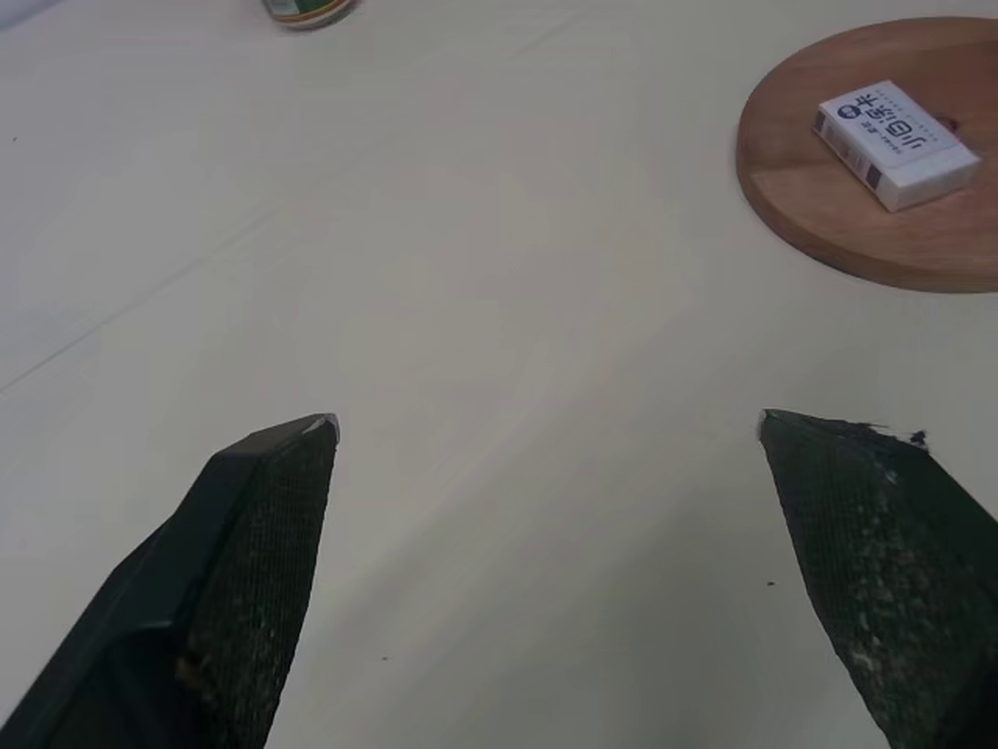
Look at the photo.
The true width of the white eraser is 0.032 m.
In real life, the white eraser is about 0.052 m long.
